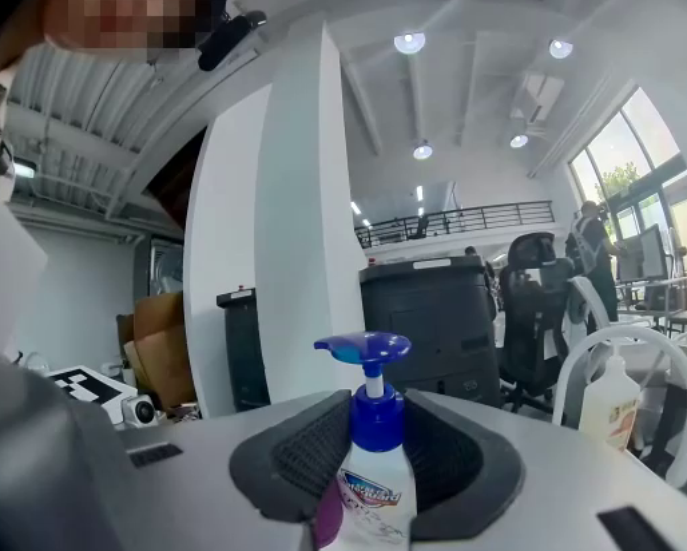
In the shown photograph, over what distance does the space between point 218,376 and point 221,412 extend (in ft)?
0.703

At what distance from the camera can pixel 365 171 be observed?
601.9 cm

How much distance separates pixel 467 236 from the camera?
15.409ft

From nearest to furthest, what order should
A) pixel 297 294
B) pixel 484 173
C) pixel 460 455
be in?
pixel 460 455 → pixel 297 294 → pixel 484 173

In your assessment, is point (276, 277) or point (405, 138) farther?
point (405, 138)

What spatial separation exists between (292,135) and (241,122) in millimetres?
1345

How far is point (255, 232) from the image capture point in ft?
1.742

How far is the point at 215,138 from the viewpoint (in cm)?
119.5

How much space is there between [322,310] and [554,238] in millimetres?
1134

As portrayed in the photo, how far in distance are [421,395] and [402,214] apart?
267.40 inches

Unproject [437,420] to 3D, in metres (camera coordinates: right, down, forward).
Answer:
(0.037, 0.060, 0.066)

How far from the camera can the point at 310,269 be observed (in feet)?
1.493

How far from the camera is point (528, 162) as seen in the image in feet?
13.403

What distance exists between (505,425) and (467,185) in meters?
6.596

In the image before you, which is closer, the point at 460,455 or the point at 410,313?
the point at 460,455

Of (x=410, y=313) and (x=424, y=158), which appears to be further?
(x=424, y=158)

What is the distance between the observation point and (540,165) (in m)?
3.617

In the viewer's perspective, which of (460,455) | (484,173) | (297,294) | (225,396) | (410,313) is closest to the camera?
(460,455)

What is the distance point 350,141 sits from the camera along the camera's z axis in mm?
5295

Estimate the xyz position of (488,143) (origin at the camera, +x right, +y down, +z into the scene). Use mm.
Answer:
(4050, -3993, 4467)

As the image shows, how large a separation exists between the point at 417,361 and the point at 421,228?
5.632 m

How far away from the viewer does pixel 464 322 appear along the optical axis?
0.624 metres

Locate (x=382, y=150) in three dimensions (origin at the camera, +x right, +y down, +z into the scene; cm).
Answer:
(105.9, -372.2, 545.2)
